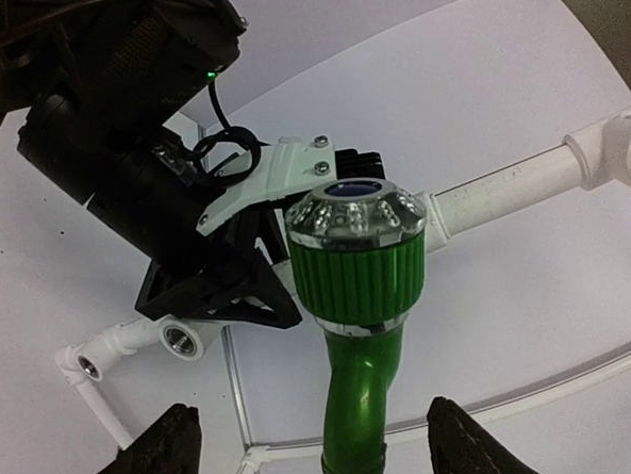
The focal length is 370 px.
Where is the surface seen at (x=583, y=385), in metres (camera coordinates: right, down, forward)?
(0.416, 0.228, 0.431)

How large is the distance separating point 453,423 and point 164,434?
6.9cm

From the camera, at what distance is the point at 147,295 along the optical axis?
184mm

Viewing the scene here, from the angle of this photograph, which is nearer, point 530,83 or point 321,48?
point 530,83

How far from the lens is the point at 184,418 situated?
3.07 inches

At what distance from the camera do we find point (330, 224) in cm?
8.4

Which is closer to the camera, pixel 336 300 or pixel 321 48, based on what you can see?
pixel 336 300

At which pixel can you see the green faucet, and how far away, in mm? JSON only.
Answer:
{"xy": [355, 271], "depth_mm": 84}

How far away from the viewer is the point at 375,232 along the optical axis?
0.083 metres

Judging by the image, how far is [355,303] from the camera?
8.7cm

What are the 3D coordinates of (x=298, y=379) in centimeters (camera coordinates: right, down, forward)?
(-3.1, 26.6, 64.9)

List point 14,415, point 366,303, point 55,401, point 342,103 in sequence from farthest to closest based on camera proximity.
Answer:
point 342,103 → point 55,401 → point 14,415 → point 366,303

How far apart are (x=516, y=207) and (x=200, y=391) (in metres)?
0.593

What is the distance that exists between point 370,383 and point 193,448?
5.1cm

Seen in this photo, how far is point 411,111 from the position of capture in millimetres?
673

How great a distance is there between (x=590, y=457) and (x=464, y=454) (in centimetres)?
59.8

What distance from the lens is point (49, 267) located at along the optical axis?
1.359ft

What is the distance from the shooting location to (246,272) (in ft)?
0.610
